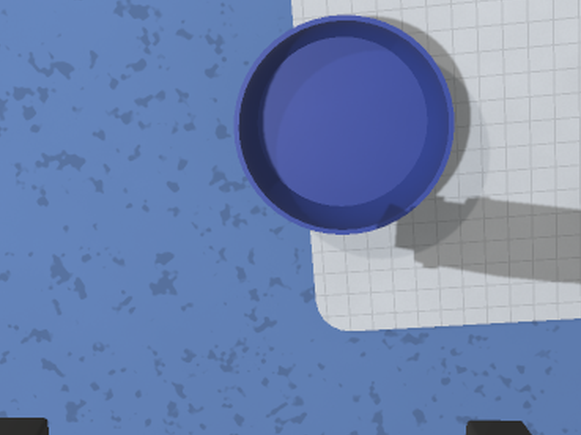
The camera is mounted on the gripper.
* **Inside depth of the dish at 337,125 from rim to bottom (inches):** 0.7
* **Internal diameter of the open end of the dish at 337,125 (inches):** 2.8
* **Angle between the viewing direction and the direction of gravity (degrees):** 13
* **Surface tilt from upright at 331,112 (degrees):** 90
